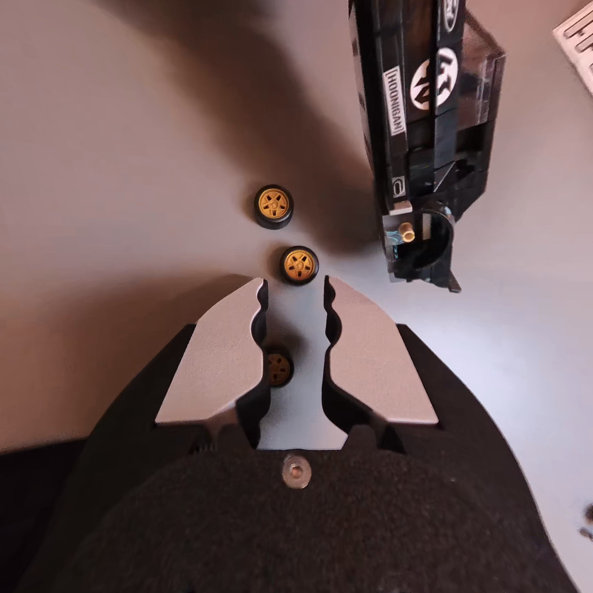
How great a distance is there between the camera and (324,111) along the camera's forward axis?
168mm

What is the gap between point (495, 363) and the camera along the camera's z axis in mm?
172

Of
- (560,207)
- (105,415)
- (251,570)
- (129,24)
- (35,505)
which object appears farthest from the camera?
(560,207)

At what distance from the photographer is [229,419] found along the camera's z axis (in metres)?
0.066

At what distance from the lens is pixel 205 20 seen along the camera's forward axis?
0.163 meters

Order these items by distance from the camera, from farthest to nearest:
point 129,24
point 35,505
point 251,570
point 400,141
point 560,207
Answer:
1. point 560,207
2. point 129,24
3. point 35,505
4. point 400,141
5. point 251,570

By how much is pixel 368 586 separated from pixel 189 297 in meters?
0.149

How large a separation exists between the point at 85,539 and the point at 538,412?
245 mm

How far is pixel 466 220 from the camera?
174 mm

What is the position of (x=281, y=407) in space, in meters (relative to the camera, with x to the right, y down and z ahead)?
(-0.010, 0.071, 0.159)

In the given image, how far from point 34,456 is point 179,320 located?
10.7cm

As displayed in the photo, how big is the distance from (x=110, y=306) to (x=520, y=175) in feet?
0.950

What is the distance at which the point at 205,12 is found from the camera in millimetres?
163

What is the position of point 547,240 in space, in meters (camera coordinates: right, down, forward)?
(0.179, -0.040, 0.179)

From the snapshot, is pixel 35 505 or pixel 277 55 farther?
pixel 277 55

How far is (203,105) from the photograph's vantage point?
0.528 feet

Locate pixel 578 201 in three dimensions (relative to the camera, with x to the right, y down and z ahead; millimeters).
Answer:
(204, -69, 181)

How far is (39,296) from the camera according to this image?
14.9 centimetres

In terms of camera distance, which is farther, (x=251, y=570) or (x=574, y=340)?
(x=574, y=340)

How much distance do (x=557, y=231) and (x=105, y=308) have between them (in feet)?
1.016

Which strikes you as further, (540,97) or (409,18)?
(540,97)

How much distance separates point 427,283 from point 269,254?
0.356ft

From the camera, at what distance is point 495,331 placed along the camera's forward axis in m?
0.173
